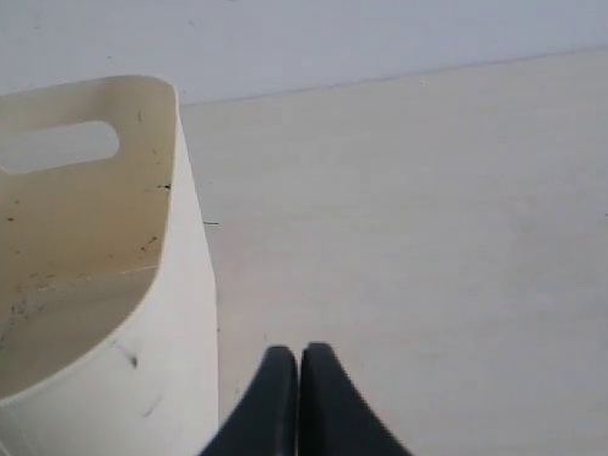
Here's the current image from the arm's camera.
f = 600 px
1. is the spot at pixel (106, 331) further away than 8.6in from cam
yep
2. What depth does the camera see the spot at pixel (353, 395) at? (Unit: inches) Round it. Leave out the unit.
4
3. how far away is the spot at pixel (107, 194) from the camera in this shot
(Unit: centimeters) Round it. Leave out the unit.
39
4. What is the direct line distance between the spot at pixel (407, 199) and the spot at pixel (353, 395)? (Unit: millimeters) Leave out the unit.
351
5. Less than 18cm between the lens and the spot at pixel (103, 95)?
nope
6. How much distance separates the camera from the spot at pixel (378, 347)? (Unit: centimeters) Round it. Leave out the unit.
33
